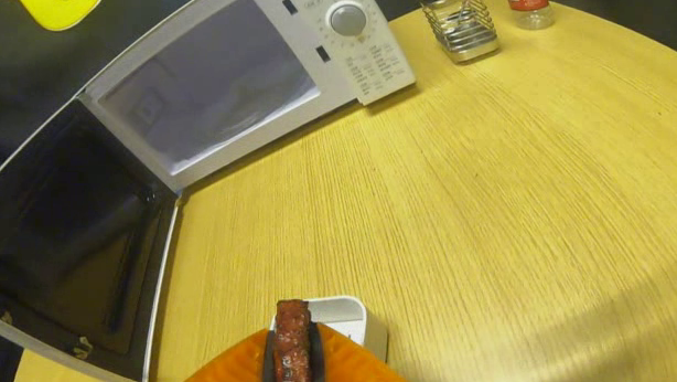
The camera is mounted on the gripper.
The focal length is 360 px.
the wooden table seen at x=514, y=219 to the white microwave seen at x=260, y=53 straight line (m): 0.325
the white microwave seen at x=260, y=53/the wooden table seen at x=514, y=219 farther from lens: white microwave
spatial distance pixel x=346, y=264 to the small white box seen at x=348, y=318 (m): 0.062
spatial distance pixel x=118, y=172 to pixel x=598, y=130 (m): 0.520
farther target (the small white box seen at x=348, y=318, pixel x=118, y=172): pixel x=118, y=172
measured depth of pixel x=332, y=176 (m): 0.376
pixel x=11, y=174 depth (m): 0.239
pixel x=598, y=130 depth value (m): 0.241
